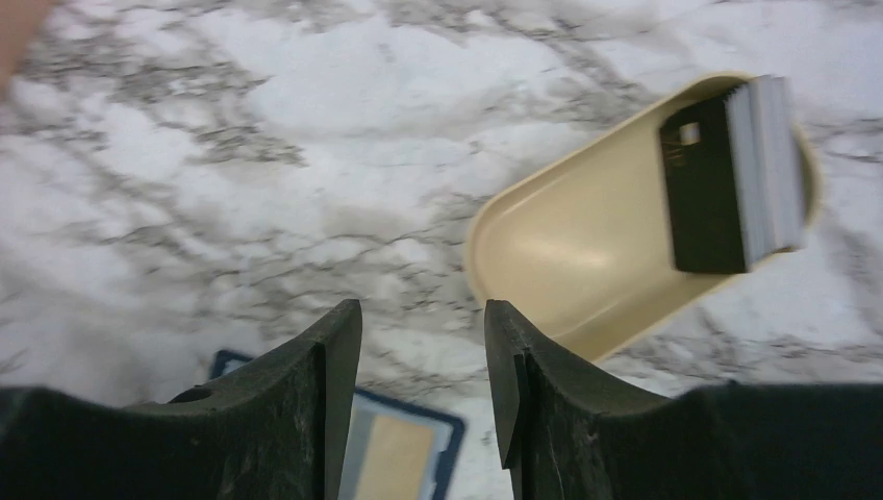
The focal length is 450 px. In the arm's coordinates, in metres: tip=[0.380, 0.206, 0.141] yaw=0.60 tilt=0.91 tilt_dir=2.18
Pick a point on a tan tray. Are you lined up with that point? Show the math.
Tan tray: at (569, 245)
Going straight down, the gripper lands at: (434, 289)
Gap right in the picture ≈ 0.082 m
Gap up in the picture ≈ 0.026 m
Picture right, in the arm's axes = (cos(yaw), sin(yaw)) = (cos(0.60), sin(0.60)) = (0.825, 0.565)
Picture up, in the arm's axes = (-sin(yaw), cos(yaw)) = (-0.565, 0.825)
Move = gap right · picture right + gap up · picture up = 0.082 · (0.825, 0.565) + 0.026 · (-0.565, 0.825) = (0.053, 0.068) m
Target = tip + move = (0.380, 0.206) + (0.053, 0.068) = (0.433, 0.274) m
Length of the move = √(0.053² + 0.068²) = 0.086 m
Lined up (within 0.02 m)? 0.086 ≥ 0.02, so no
